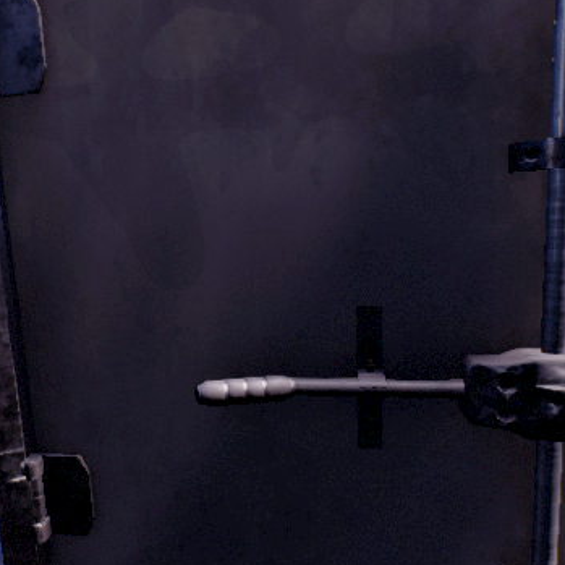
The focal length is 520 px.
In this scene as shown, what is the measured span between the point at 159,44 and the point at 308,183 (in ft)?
1.34

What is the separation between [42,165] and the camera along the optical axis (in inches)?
42.1

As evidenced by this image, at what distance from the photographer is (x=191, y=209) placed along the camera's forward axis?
3.50ft

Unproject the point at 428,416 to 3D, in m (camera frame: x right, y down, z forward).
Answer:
(0.29, 0.27, 1.11)

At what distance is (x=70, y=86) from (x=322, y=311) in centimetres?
71

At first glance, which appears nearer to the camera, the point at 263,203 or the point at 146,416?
the point at 263,203

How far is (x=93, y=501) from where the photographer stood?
3.91ft

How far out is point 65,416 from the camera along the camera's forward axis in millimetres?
1165

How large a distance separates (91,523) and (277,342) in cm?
65

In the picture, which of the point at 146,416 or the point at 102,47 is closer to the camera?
the point at 102,47

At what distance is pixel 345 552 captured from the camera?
46.2 inches

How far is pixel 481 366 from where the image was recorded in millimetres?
1001

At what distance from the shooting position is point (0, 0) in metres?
1.01

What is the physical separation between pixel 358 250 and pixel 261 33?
0.46 metres

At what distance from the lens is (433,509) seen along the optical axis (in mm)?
1142

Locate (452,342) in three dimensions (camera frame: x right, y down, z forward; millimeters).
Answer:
(325, 118, 1082)

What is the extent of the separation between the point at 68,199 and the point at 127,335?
0.33 metres

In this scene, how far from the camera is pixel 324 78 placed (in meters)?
1.01

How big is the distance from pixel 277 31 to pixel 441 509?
102cm

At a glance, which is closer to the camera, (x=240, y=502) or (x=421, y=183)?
(x=421, y=183)

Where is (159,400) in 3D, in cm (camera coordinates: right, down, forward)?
(-28, 27, 114)
